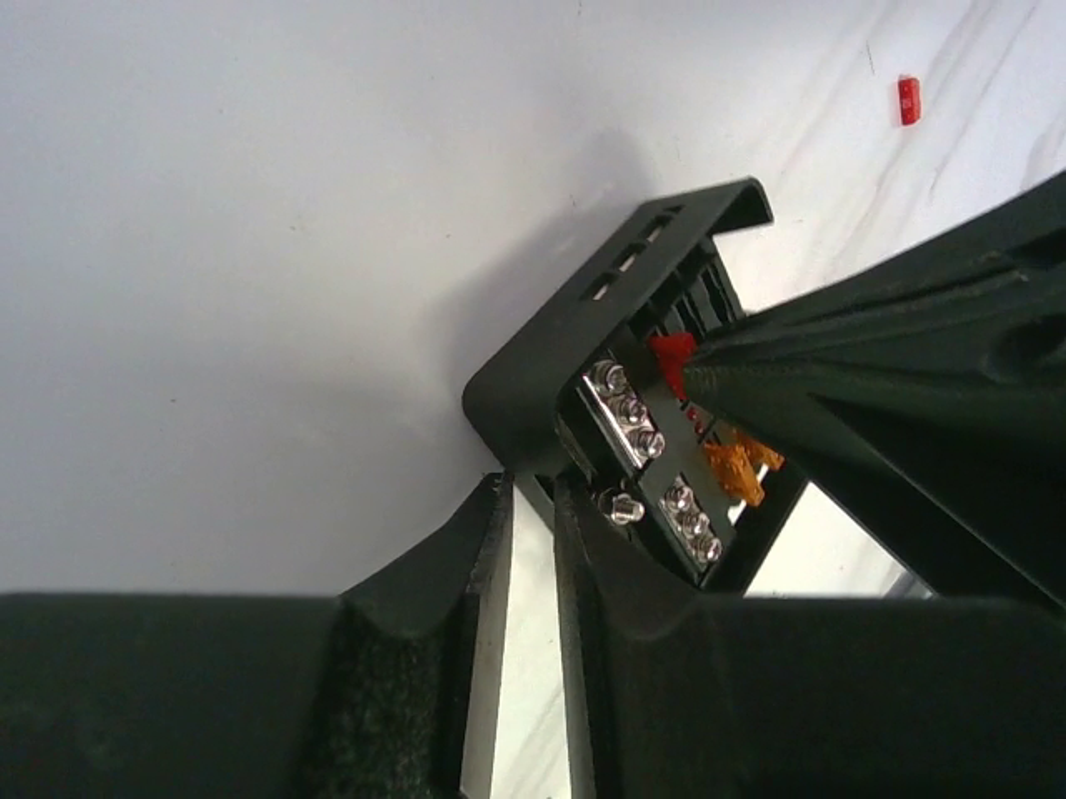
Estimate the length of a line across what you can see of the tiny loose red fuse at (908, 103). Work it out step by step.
True size ≈ 1.9 cm
Edges: (908, 77), (908, 125)
Size in pixels = 125 - 77 = 48 px
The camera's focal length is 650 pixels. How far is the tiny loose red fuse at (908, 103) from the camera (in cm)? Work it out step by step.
Distance from the camera = focal length · true size / size in pixels = 650 · 1.9 / 48 = 25.7 cm
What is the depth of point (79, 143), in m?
0.100
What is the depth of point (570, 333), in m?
0.141
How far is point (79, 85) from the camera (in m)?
0.100
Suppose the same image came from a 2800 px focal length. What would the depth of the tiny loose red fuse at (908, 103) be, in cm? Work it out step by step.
Distance from the camera = focal length · true size / size in pixels = 2800 · 1.9 / 48 = 110.8 cm
